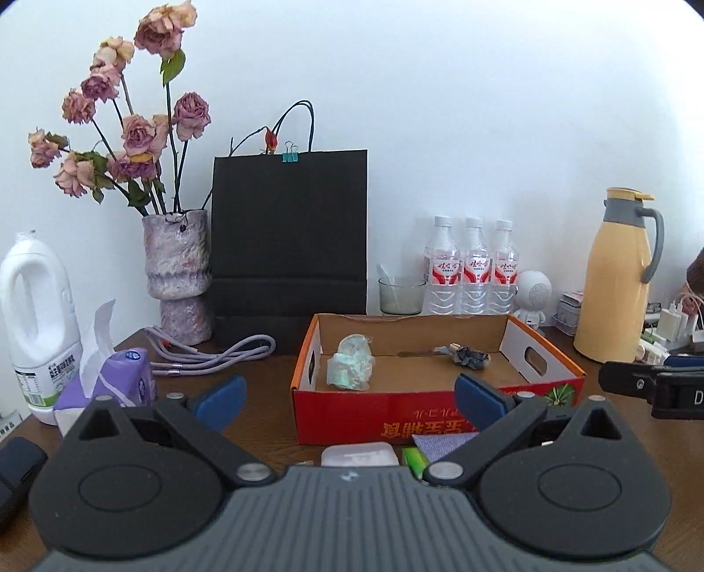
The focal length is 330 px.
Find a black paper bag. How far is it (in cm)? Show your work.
Position in the image: (288, 233)
Endpoints: (287, 162), (287, 352)
Apparent size = 352 - 162 = 190 px
Actual size ~ 30.4 cm
Depth = focal length * actual size / apparent size = 330 * 30.4 / 190 = 52.8 cm
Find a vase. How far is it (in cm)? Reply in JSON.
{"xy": [181, 282], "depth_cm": 49.5}
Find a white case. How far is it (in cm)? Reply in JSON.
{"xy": [359, 456], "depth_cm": 24.6}
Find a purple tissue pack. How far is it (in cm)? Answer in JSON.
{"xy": [119, 379], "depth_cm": 27.3}
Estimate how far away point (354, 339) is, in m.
0.418
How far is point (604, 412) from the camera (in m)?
0.068
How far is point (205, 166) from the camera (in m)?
0.555
